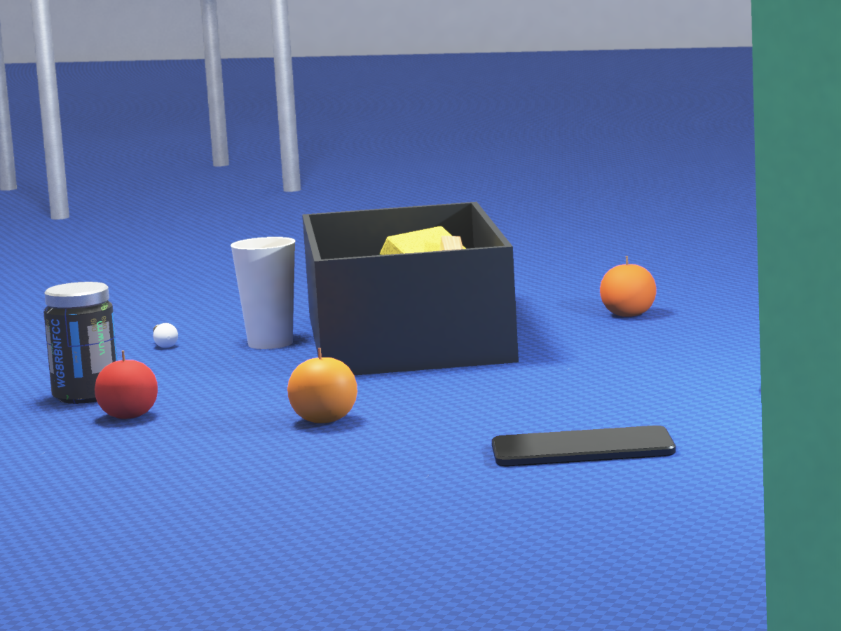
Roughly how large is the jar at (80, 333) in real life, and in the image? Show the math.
Real size ≈ 12.0 cm
Endpoints: (75, 282), (87, 402)
Size in pixels = √((87 − 75)² + (402 − 282)²) = 121 px
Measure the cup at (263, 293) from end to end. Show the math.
Real size ≈ 12.5 cm
Endpoints: (263, 238), (263, 348)
Size in pixels = 348 − 238 = 110 px
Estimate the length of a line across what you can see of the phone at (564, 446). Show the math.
Real size ≈ 15.3 cm
Endpoints: (493, 451), (672, 439)
Size in pixels = √((672 − 493)² + (451 − 439)²) = 179 px
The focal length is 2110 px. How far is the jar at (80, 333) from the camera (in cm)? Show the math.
Depth = focal length × real size / size in pixels = 2110 × 12.0 / 121 = 209.3 cm
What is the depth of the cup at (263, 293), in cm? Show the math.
Depth = focal length × real size / size in pixels = 2110 × 12.5 / 110 = 239.8 cm
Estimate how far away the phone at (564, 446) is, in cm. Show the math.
Depth = focal length × real size / size in pixels = 2110 × 15.3 / 179 = 180.4 cm
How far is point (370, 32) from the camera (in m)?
5.743
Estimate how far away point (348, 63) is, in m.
5.550
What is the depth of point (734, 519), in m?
1.604
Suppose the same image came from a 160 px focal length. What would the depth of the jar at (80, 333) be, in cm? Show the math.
Depth = focal length × real size / size in pixels = 160 × 12.0 / 121 = 15.9 cm
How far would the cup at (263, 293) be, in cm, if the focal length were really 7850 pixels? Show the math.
Depth = focal length × real size / size in pixels = 7850 × 12.5 / 110 = 892.0 cm
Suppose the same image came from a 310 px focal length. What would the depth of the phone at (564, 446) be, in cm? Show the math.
Depth = focal length × real size / size in pixels = 310 × 15.3 / 179 = 26.5 cm
